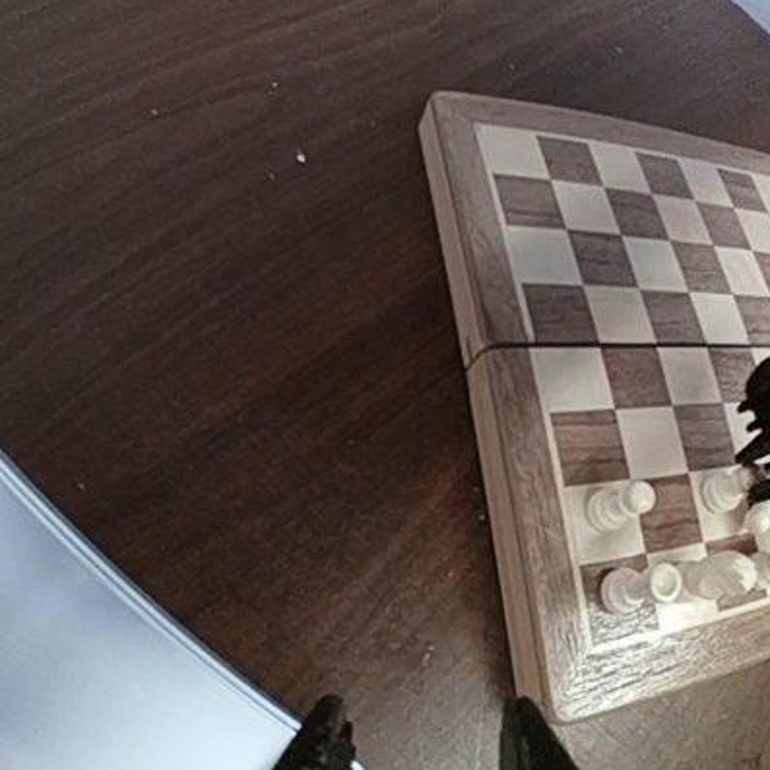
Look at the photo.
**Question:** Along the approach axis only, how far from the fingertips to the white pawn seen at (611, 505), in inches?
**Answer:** About 5.4 inches along the axis.

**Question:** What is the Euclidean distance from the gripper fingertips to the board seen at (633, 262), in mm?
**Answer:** Estimated at 248 millimeters.

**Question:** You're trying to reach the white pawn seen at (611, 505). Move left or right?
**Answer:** Easy: right.

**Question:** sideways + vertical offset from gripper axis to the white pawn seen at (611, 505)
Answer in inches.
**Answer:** The gripper should go 2.7 inches right and 2.0 inches down.

